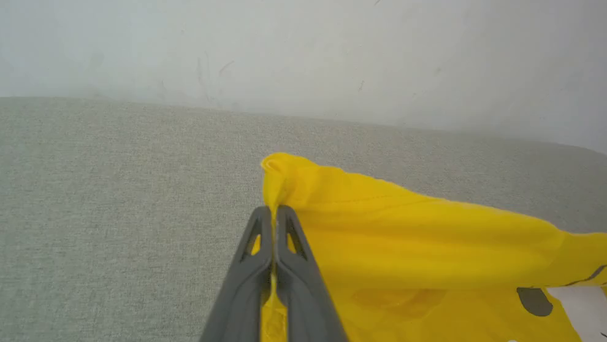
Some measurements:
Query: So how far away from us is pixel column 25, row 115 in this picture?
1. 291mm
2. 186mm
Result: 1
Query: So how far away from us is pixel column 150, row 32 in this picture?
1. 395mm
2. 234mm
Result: 1
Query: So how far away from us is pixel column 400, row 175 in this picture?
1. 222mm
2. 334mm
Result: 2
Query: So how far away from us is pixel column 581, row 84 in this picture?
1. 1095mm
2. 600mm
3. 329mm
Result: 2
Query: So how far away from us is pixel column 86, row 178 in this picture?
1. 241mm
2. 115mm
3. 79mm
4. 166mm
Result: 1
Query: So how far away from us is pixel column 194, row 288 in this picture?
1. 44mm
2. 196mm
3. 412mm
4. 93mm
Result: 2
